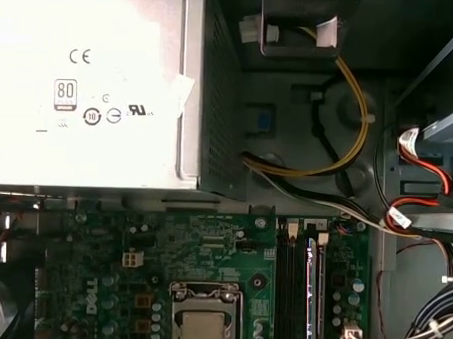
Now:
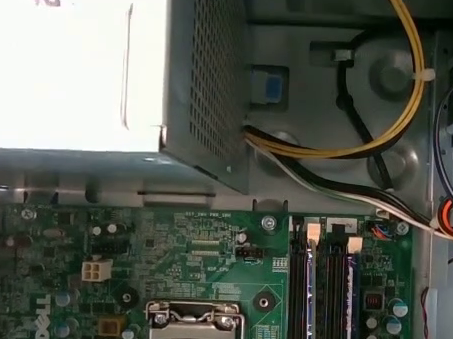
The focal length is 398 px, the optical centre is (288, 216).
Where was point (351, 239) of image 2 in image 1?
[320, 234]
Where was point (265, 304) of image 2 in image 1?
[258, 284]
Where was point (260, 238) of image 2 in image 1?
[254, 234]
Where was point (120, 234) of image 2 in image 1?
[149, 232]
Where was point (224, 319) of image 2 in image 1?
[228, 295]
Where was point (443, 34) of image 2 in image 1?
[392, 80]
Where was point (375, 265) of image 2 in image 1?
[340, 254]
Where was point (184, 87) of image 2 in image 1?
[207, 150]
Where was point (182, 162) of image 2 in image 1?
[205, 191]
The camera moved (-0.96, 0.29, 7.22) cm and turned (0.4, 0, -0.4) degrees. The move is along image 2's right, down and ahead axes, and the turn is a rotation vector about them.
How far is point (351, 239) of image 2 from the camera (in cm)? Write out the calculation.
In image 1: (320, 234)
Lens distortion: small
With the camera's turn undone = (320, 234) rotated by (-0.4, 0, 0.4) degrees = (320, 237)
Disparity in x = 320 - 351 = -31 px
Pixels from centre = 320 - 288 = 32 px
Depth = (focal length × move right - pixels from centre × move ahead) / disparity = (398 × (-0.96) - 32 × 7.22) / (-31) = (-382.08 - 231.04) / (-31) = -613.12 / (-31) = 19.8 cm
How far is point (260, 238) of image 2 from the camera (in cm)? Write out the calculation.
In image 1: (254, 234)
Lens distortion: small
With the camera's turn undone = (254, 234) rotated by (-0.4, 0, 0.4) degrees = (254, 237)
Disparity in x = 254 - 260 = -6 px, too small to triangulate
Depth by eye ≈ 21.6 cm
